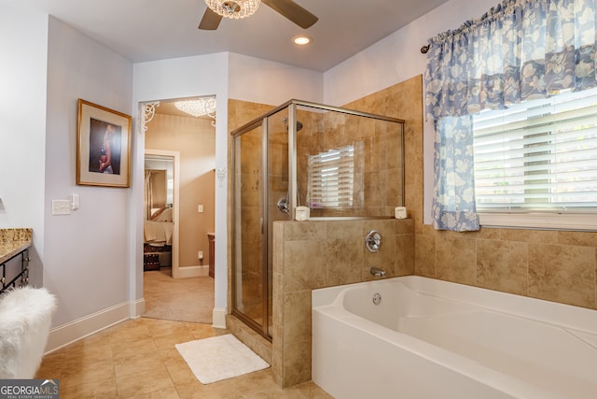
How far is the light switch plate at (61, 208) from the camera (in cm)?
277.1
